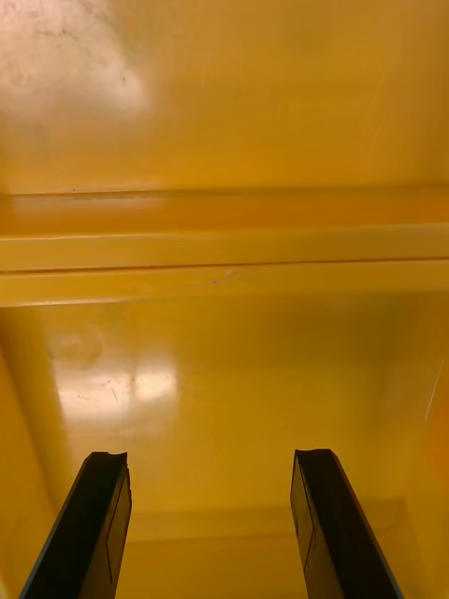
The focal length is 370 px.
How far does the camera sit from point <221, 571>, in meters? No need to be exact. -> 0.31 m
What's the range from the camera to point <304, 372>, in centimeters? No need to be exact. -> 26 cm
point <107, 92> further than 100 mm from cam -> Yes
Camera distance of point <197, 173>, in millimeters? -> 199 mm
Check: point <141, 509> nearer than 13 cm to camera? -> No
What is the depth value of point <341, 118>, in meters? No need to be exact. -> 0.19 m
